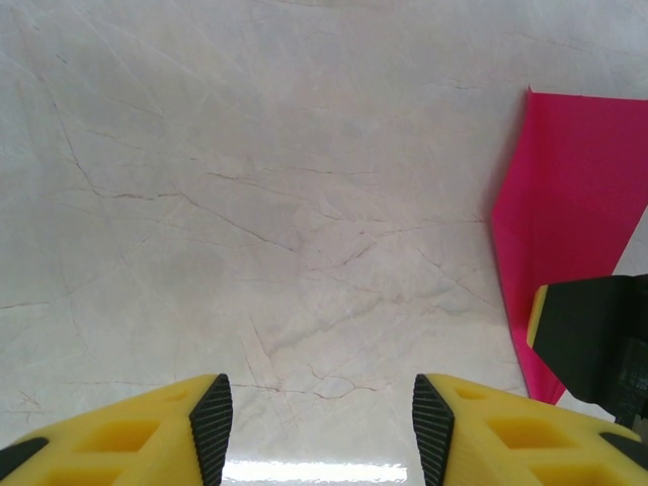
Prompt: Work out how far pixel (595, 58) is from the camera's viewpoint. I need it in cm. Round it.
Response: 27 cm

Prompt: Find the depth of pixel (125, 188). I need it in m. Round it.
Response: 0.18 m

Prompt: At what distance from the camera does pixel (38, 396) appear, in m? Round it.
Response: 0.16 m

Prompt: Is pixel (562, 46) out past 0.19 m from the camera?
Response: yep

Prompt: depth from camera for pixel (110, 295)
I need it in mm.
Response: 172 mm

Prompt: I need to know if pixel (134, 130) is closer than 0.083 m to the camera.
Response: nope

